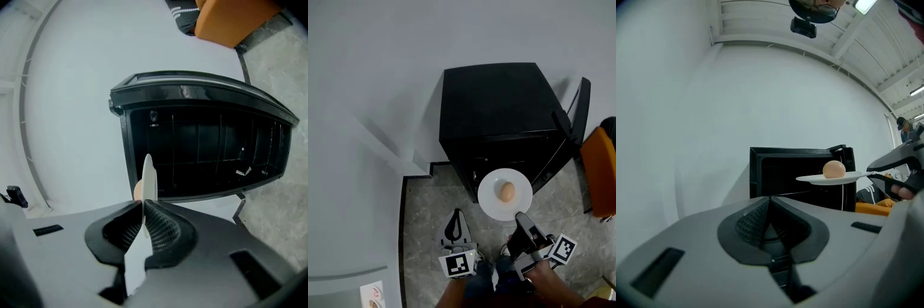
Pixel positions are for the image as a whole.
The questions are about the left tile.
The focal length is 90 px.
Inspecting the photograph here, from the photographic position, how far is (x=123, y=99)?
0.696ft

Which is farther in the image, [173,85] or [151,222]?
[173,85]

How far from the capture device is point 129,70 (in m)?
0.448

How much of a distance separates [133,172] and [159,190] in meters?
0.151

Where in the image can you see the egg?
(136, 189)

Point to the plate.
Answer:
(146,180)

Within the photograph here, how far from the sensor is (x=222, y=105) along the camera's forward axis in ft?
0.813

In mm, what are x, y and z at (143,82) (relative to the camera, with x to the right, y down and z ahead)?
(-22, -181, 195)

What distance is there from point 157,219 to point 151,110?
0.975 feet

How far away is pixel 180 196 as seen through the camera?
346 millimetres

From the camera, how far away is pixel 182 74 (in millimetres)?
422

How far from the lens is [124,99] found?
214mm

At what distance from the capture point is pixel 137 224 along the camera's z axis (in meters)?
0.090

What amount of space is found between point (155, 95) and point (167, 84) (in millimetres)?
41

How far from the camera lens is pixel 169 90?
20.4 cm

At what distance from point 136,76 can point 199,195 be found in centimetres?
66.6

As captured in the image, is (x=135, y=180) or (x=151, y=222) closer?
(x=151, y=222)

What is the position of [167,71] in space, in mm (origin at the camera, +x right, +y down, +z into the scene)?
(91, -472, 421)
